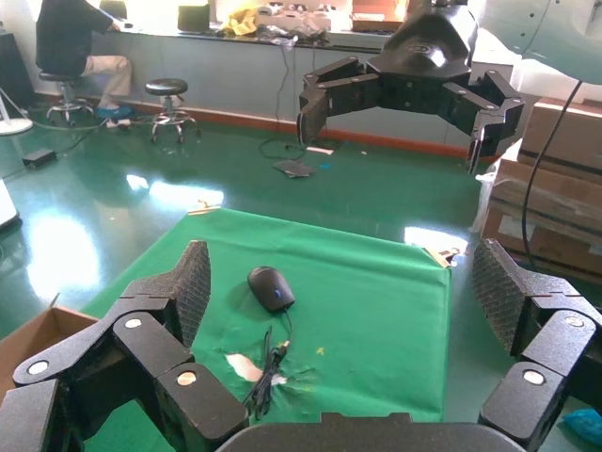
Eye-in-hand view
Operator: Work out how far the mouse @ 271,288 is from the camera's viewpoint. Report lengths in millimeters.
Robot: Maybe 697 millimeters.
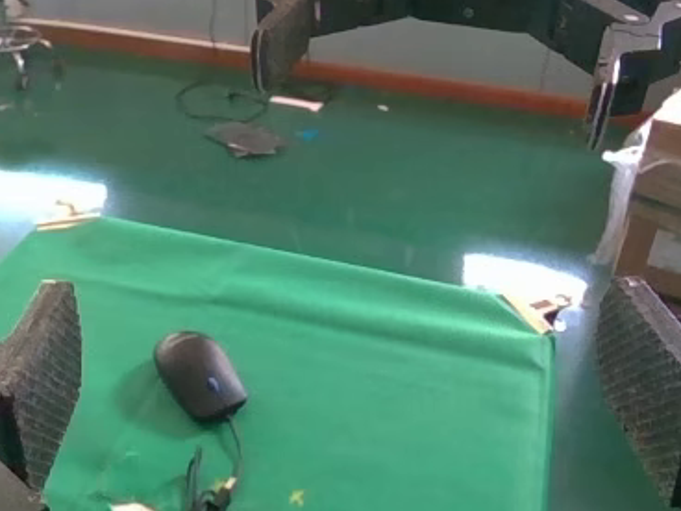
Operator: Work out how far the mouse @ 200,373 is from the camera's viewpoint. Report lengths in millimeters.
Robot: Maybe 690 millimeters.
